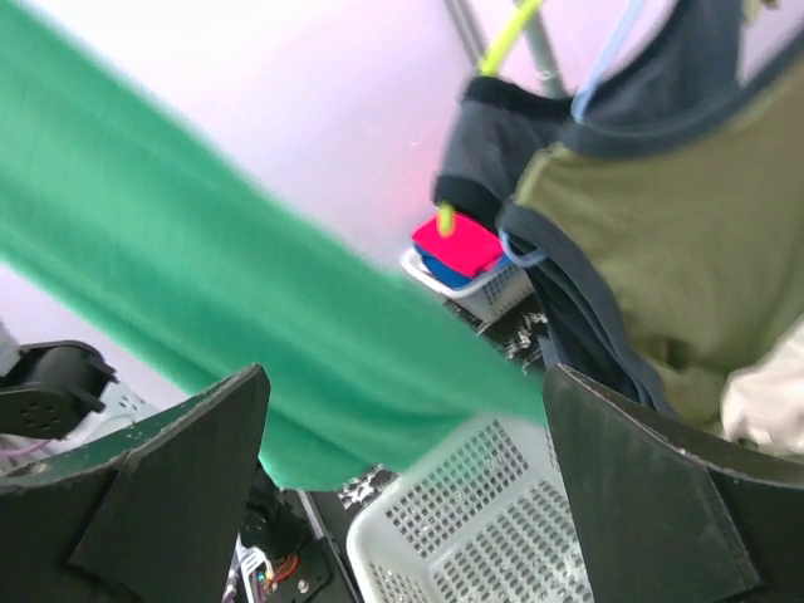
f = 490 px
Measured against the claw, the cream garment at <763, 395> lies right.
Seen from the wrist camera, the green fabric at <691, 231> is offset from the fingertips by 0.19 metres to the right.
The along-axis distance from the fingertips to the cream garment at <763, 395> works out to 0.13 metres.
The remaining forward travel before the fingers are even with the green fabric at <691, 231> is 0.17 metres.
